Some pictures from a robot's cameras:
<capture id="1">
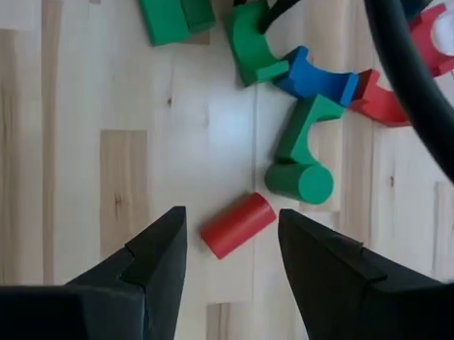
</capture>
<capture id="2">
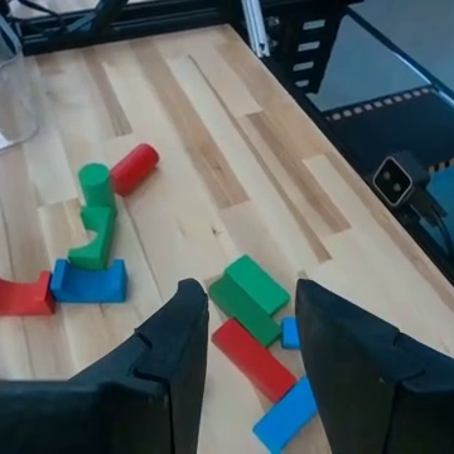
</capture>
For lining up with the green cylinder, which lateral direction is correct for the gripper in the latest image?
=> left
